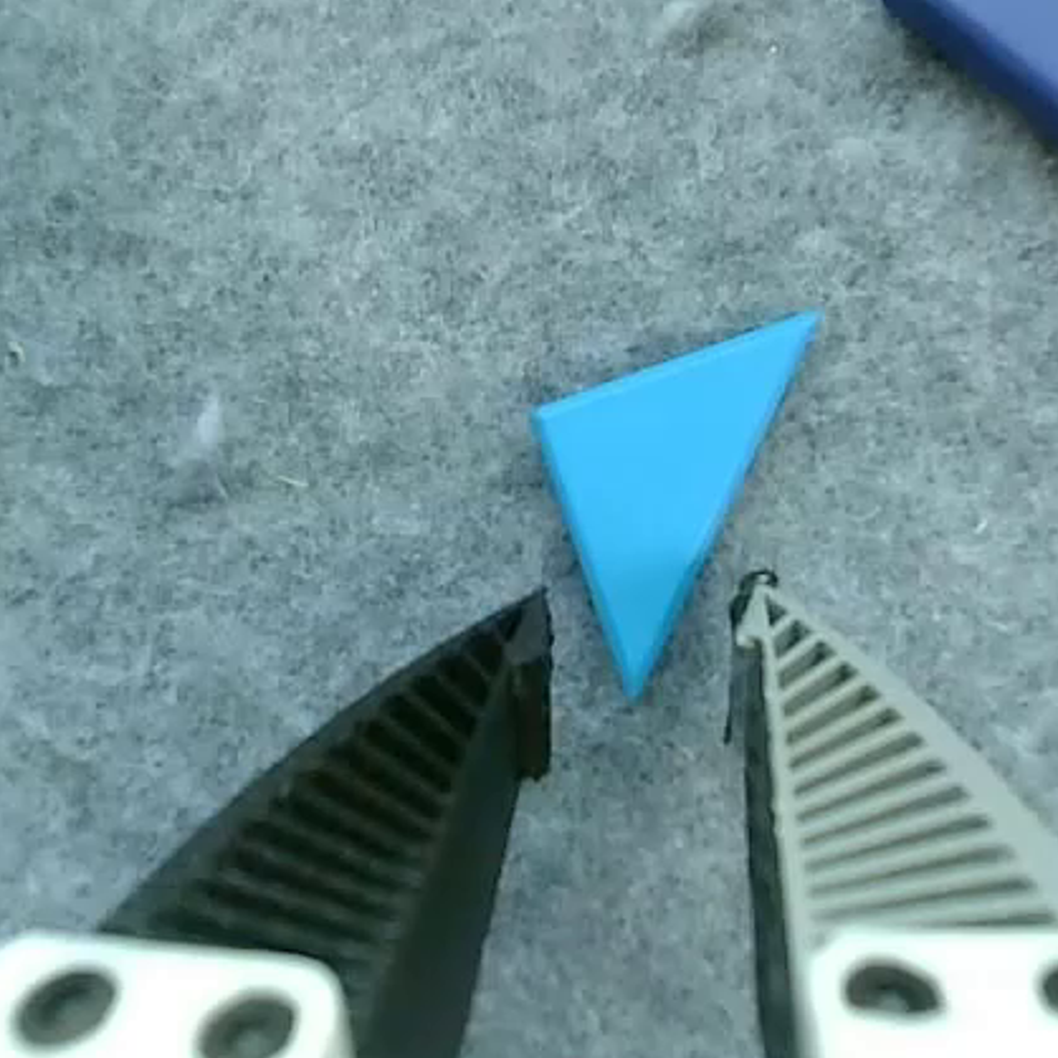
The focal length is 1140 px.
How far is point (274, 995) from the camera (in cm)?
7.2
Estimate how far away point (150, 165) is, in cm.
14.8
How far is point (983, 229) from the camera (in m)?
0.132
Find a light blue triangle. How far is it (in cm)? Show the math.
Pixel: (666, 484)
Edges: (534, 415), (727, 506)
Size in pixels = sqrt((727 - 534)^2 + (506 - 415)^2) = 213 px
Real size ≈ 2.4 cm
Depth = focal length * real size / size in pixels = 1140 * 2.4 / 213 = 12.8 cm
